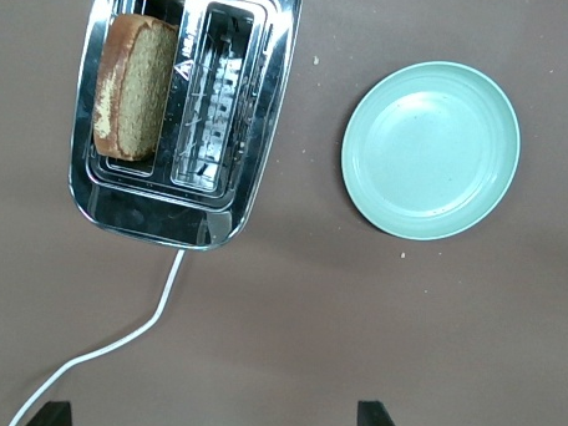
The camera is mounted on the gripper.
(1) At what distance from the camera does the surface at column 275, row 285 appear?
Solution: Around 60 centimetres.
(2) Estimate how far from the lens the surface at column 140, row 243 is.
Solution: Roughly 57 centimetres from the viewpoint.
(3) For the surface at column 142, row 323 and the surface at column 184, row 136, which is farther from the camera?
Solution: It's the surface at column 142, row 323.
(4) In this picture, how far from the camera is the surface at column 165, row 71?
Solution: 37 centimetres from the camera.
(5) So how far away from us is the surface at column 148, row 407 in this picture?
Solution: That's 63 centimetres.
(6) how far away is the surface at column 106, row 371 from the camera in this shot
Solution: Estimated at 61 centimetres.
